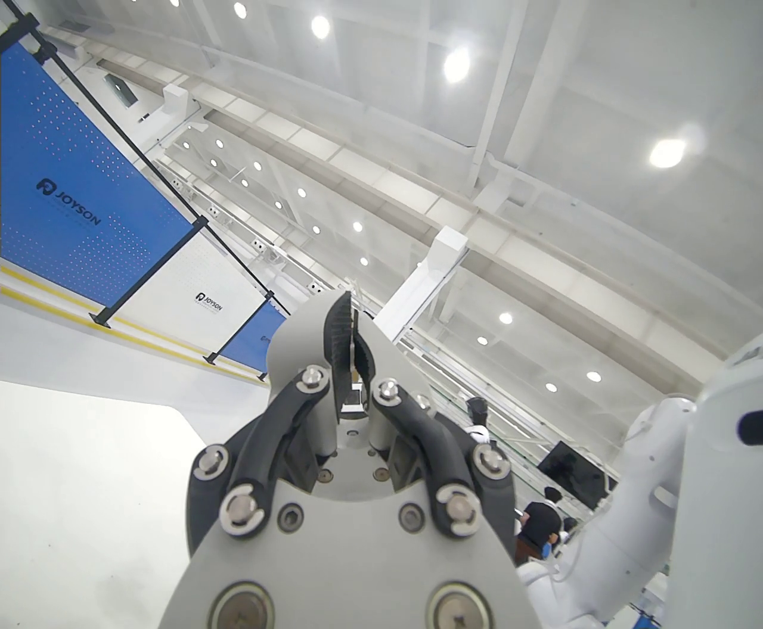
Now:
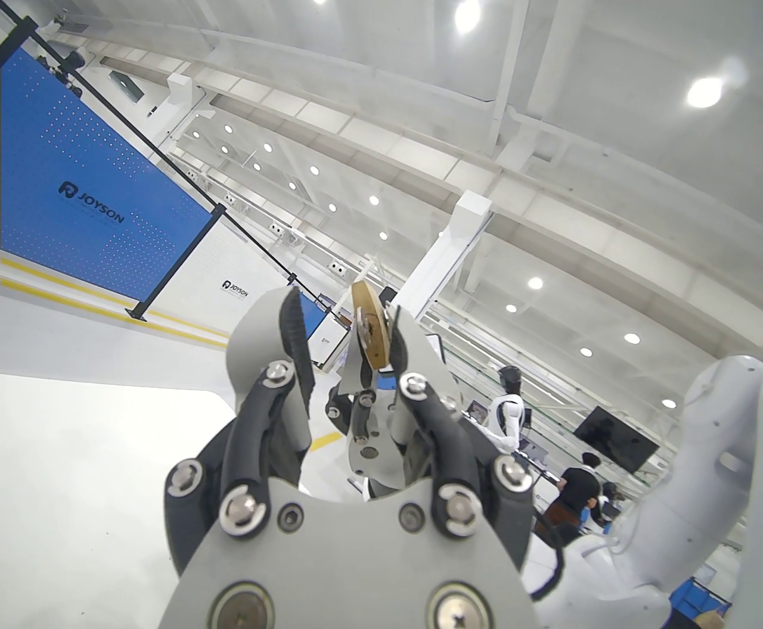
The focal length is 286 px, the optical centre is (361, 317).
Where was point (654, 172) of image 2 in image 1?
[617, 223]
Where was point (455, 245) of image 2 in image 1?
[432, 276]
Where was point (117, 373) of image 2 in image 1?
[72, 380]
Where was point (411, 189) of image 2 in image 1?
[394, 219]
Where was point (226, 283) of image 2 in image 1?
[200, 295]
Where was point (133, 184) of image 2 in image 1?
[115, 188]
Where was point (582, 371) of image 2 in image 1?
[546, 406]
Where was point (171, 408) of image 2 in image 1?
[127, 422]
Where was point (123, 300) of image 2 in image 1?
[88, 304]
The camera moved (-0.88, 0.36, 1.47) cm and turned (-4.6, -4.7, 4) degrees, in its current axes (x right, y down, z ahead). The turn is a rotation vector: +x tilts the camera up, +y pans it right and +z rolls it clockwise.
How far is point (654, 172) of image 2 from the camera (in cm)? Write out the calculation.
Same point in image 1: (617, 223)
Lens distortion: too large to triangulate
Estimated depth ≈ 483.6 cm
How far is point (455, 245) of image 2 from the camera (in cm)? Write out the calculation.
Same point in image 1: (432, 276)
Lens distortion: small
Corrected for the turn = (432, 276) rotated by (4.6, 4.7, -4) degrees = (455, 245)
Disparity in x = 455 − 455 = 0 px, too small to triangulate
Estimated depth ≈ 579.7 cm
